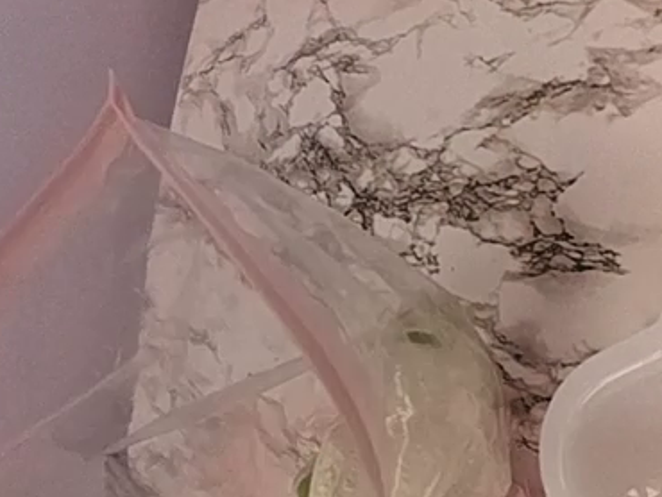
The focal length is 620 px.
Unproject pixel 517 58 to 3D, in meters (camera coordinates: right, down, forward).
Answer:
(0.108, -0.114, 0.342)

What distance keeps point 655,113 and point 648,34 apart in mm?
44

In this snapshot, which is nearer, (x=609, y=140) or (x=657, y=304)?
(x=657, y=304)

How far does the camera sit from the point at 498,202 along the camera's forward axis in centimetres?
34.6

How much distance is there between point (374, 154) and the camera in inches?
16.89

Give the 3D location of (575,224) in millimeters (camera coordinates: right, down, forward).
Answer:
(127, -14, 306)

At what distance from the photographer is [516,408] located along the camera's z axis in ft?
1.06

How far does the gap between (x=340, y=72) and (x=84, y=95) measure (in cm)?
37.5

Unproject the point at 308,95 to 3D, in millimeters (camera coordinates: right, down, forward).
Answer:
(-19, -125, 495)

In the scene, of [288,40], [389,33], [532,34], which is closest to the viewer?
[532,34]

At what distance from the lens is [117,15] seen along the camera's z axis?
69.4cm

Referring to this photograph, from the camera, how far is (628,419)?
193 millimetres

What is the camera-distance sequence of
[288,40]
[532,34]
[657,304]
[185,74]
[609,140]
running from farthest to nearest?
[185,74]
[288,40]
[532,34]
[609,140]
[657,304]

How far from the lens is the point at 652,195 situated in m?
0.27

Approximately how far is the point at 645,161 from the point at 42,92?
25.04 inches

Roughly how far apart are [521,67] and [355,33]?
161mm

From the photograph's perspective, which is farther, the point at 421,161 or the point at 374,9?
the point at 374,9

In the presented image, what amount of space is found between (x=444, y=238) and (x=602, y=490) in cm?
20.9

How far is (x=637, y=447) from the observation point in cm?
19.9

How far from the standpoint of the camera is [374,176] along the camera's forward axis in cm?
42.7

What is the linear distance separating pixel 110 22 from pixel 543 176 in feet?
1.91

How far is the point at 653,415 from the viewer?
19.9 cm

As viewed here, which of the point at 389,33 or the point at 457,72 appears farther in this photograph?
the point at 389,33
